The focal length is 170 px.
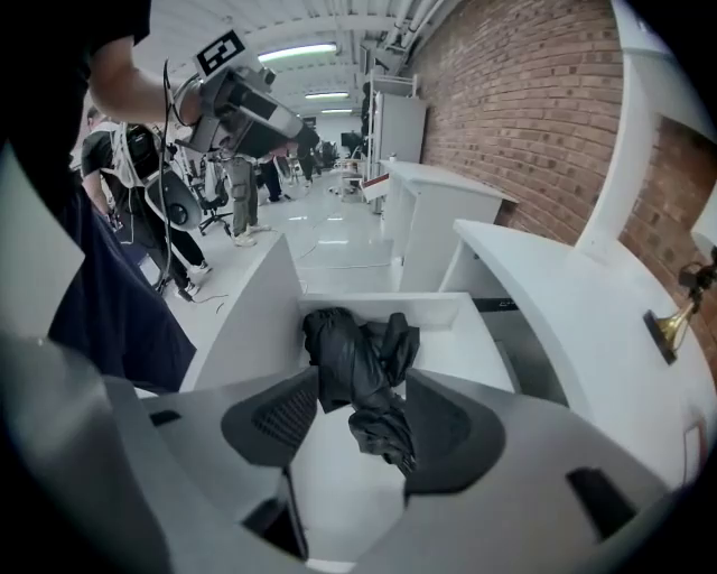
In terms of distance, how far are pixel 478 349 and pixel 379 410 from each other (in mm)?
172

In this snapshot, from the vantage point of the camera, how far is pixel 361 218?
2166 mm

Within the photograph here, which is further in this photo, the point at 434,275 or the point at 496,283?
the point at 434,275

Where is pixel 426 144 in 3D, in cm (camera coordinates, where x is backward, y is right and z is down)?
(-161.1, 77.6, -171.9)

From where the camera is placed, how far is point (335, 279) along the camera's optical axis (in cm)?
127.4

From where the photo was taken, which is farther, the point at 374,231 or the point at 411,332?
the point at 374,231

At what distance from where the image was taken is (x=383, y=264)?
1.431m

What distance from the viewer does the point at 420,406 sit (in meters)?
0.085

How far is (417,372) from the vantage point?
0.316 ft

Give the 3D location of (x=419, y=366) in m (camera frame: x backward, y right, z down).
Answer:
(-0.258, 0.096, 0.132)

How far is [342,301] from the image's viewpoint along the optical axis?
0.878 feet

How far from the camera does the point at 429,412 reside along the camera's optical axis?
76 mm

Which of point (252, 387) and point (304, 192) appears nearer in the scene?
point (252, 387)

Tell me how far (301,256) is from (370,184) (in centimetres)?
92.5

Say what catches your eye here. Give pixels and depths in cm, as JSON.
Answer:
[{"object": "black umbrella", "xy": [356, 364], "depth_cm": 20.2}]

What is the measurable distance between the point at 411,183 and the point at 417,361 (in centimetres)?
71.5

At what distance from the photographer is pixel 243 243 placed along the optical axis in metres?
1.577

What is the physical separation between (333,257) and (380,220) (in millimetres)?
1011
